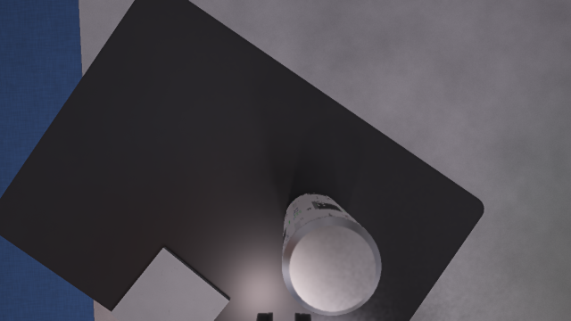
* **camera range to the tile at (170, 293):** 30.8 cm
* **camera-to-can at (327, 257) distance:** 17.6 cm
* **point (283, 107) camera depth:** 31.0 cm
* **estimated depth of point (188, 246):** 31.1 cm
* **straight-line distance the tile at (170, 293) to the can at (327, 257):** 19.5 cm
